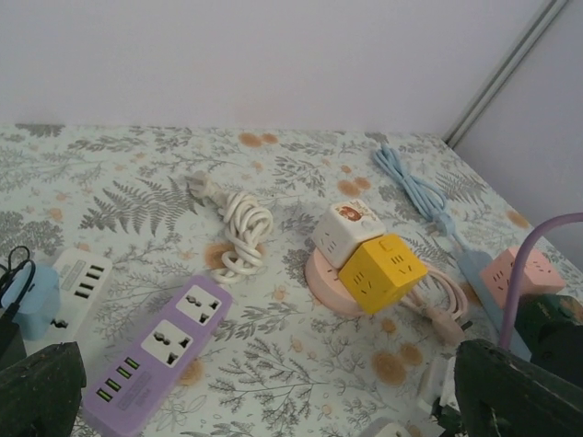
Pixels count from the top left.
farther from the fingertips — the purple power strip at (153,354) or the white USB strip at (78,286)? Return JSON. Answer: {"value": "white USB strip"}
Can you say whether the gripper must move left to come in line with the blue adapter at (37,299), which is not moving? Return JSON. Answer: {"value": true}
